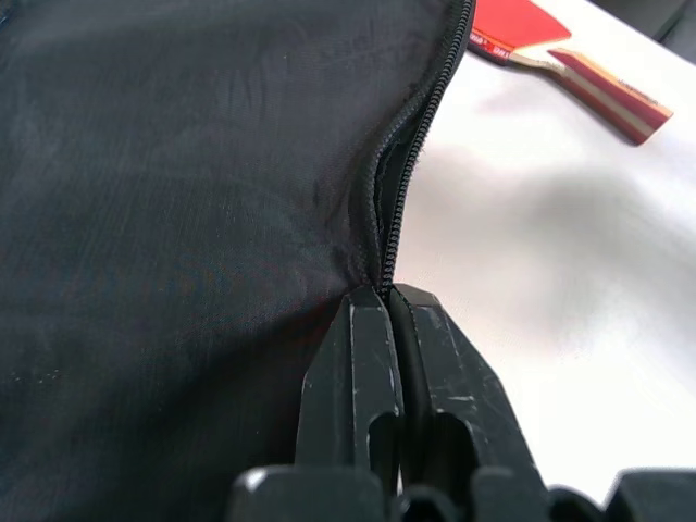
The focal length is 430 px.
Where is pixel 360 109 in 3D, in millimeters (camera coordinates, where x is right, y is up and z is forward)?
(4, 45, 123)

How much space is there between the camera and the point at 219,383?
3.42 inches

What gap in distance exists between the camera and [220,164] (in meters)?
0.112

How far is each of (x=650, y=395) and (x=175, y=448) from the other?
0.193 meters

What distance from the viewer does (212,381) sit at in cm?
8.7

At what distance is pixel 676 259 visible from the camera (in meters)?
0.253

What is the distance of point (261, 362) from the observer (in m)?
0.090

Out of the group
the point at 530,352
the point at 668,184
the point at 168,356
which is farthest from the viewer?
the point at 668,184

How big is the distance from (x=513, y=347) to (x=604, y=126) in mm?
250

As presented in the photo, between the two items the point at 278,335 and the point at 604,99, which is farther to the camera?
the point at 604,99

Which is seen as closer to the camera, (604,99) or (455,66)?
(455,66)

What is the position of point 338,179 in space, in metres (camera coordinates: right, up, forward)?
(-0.002, 0.022, 0.112)

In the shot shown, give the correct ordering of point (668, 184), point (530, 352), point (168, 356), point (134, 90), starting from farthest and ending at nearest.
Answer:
point (668, 184), point (530, 352), point (134, 90), point (168, 356)

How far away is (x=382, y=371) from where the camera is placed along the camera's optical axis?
0.061 meters

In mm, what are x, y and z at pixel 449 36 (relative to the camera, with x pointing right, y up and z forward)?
(28, 63, 118)

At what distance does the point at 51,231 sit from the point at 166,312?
0.113ft

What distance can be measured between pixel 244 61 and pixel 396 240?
80 mm

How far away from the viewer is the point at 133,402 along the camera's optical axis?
82 millimetres

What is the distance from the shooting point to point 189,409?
3.30 inches

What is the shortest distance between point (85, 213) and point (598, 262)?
232 millimetres

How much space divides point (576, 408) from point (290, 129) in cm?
15.0

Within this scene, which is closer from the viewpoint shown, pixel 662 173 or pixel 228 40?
pixel 228 40

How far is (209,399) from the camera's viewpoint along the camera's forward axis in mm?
85
